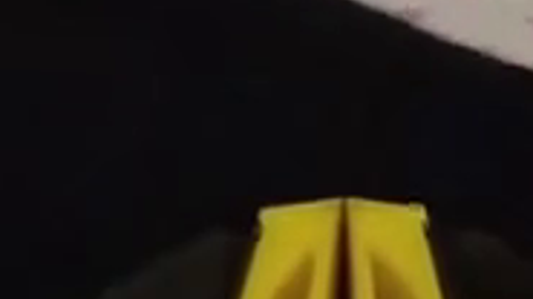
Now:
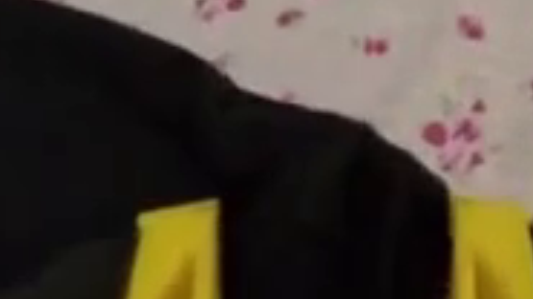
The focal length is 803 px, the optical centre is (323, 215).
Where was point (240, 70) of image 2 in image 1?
[432, 23]
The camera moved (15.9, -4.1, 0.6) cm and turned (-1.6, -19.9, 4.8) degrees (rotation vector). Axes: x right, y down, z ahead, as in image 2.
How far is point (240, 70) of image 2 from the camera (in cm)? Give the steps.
Same point in image 1: (432, 23)
Lens distortion: small
Without the rotation = (432, 23) rotated by (1.6, 19.9, -4.8) degrees = (724, -47)
Disparity in x = 724 - 240 = 484 px
Pixels from centre = 724 - 323 = 401 px
Depth = (focal length * move right - pixels from centre * move ahead) / disparity = (803 * 15.9 - 401 * 0.6) / 484 = (12767.7 - 240.6) / 484 = 12527.1 / 484 = 25.9 cm
